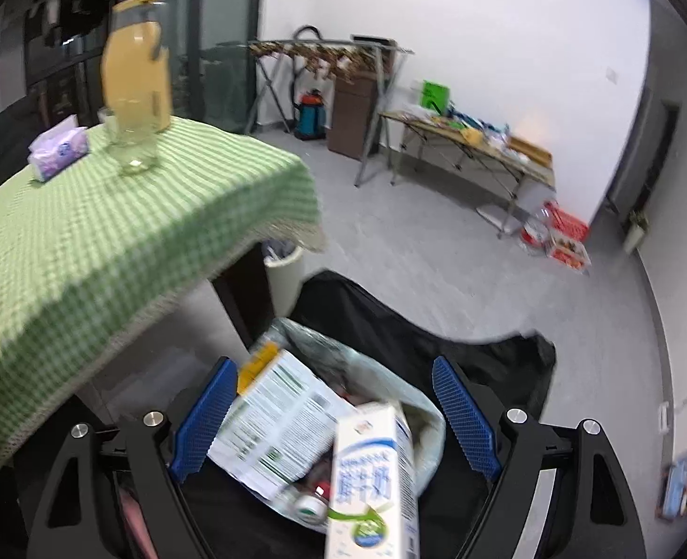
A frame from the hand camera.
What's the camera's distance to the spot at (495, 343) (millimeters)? 389 millimeters
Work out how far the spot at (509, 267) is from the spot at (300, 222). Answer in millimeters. 1411 millimeters
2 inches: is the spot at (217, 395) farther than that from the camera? yes
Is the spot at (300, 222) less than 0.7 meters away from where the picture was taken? yes
